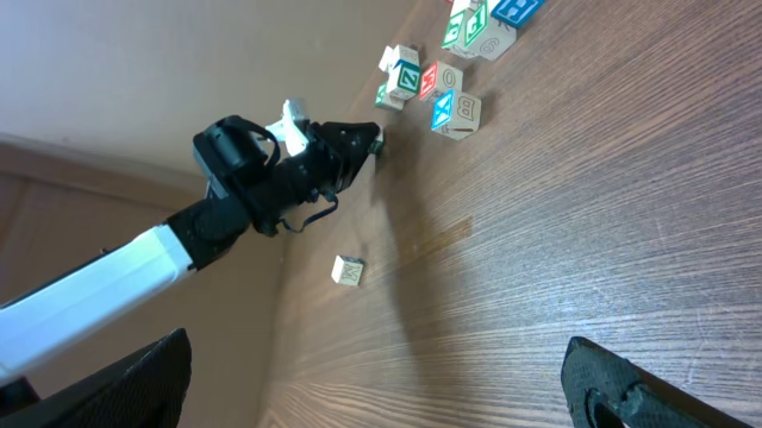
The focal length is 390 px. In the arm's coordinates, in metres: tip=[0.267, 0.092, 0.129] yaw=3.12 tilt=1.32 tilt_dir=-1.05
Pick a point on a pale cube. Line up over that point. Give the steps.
Pale cube: at (348, 265)
Going straight down, the gripper lands at: (705, 391)
Error right in the picture ≈ -0.334 m
Error up in the picture ≈ 0.181 m
Picture right, in the arm's axes = (cos(yaw), sin(yaw)) = (cos(3.12), sin(3.12)) = (-1.000, 0.022)
Picture up, in the arm's axes = (-sin(yaw), cos(yaw)) = (-0.022, -1.000)
Move = error right * picture right + error up * picture up = -0.334 * (-1.000, 0.022) + 0.181 * (-0.022, -1.000) = (0.330, -0.188) m
Target = tip + move = (0.267, 0.092) + (0.330, -0.188) = (0.597, -0.096) m
Distance to move = sqrt(0.330^2 + (-0.188)^2) = 0.380 m
Lined up before moving (within 0.02 m)? 0.380 >= 0.02, so no
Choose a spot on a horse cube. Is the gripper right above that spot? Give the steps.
Horse cube: at (456, 114)
Going straight down, the gripper lands at: (705, 391)
Error right in the picture ≈ -0.090 m
Error up in the picture ≈ 0.220 m
Picture right, in the arm's axes = (cos(yaw), sin(yaw)) = (cos(3.12), sin(3.12)) = (-1.000, 0.022)
Picture up, in the arm's axes = (-sin(yaw), cos(yaw)) = (-0.022, -1.000)
Move = error right * picture right + error up * picture up = -0.090 * (-1.000, 0.022) + 0.220 * (-0.022, -1.000) = (0.085, -0.222) m
Target = tip + move = (0.267, 0.092) + (0.085, -0.222) = (0.352, -0.130) m
Distance to move = sqrt(0.085^2 + (-0.222)^2) = 0.238 m
Lined up (within 0.02 m)? 0.238 >= 0.02, so no
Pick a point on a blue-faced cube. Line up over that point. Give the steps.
Blue-faced cube: at (403, 85)
Going straight down, the gripper lands at: (705, 391)
Error right in the picture ≈ -0.178 m
Error up in the picture ≈ 0.352 m
Picture right, in the arm's axes = (cos(yaw), sin(yaw)) = (cos(3.12), sin(3.12)) = (-1.000, 0.022)
Picture up, in the arm's axes = (-sin(yaw), cos(yaw)) = (-0.022, -1.000)
Move = error right * picture right + error up * picture up = -0.178 * (-1.000, 0.022) + 0.352 * (-0.022, -1.000) = (0.170, -0.356) m
Target = tip + move = (0.267, 0.092) + (0.170, -0.356) = (0.437, -0.264) m
Distance to move = sqrt(0.170^2 + (-0.356)^2) = 0.395 m
Lined up before moving (within 0.02 m)? 0.395 >= 0.02, so no
